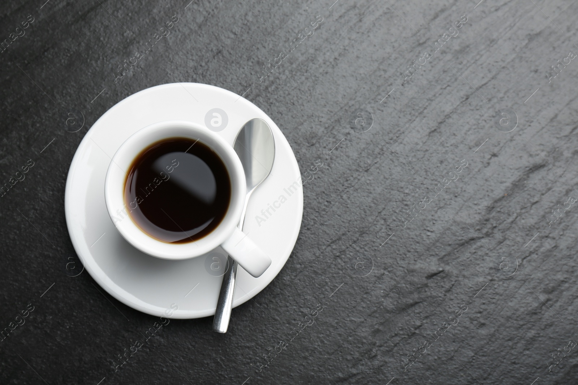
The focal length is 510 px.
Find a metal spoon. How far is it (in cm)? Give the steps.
Location: (256, 173)
Endpoints: (219, 332), (261, 119)
Size in the image = √((261 − 219)² + (332 − 119)²) = 217 px
Actual size ≈ 13.4 cm
Distance from the camera = focal length × actual size / size in the image = 510 × 13.4 / 217 = 31.5 cm
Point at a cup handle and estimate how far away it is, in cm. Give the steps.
Location: (246, 253)
Endpoints: (229, 236), (264, 270)
Size in the image = √((264 − 229)² + (270 − 236)²) = 49 px
Actual size ≈ 2.6 cm
Distance from the camera = focal length × actual size / size in the image = 510 × 2.6 / 49 = 27.1 cm
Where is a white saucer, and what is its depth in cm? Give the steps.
Location: (189, 274)
Endpoints: (76, 249), (293, 154)
Size in the image = √((293 − 76)² + (249 − 154)²) = 237 px
Actual size ≈ 14.4 cm
Distance from the camera = focal length × actual size / size in the image = 510 × 14.4 / 237 = 31.0 cm
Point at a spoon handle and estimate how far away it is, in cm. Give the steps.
Location: (228, 285)
Endpoints: (218, 332), (251, 190)
Size in the image = √((251 − 218)² + (332 − 190)²) = 146 px
Actual size ≈ 8.9 cm
Distance from the camera = focal length × actual size / size in the image = 510 × 8.9 / 146 = 31.1 cm
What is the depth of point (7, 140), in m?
0.348
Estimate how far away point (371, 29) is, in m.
0.369
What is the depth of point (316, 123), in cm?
36.1
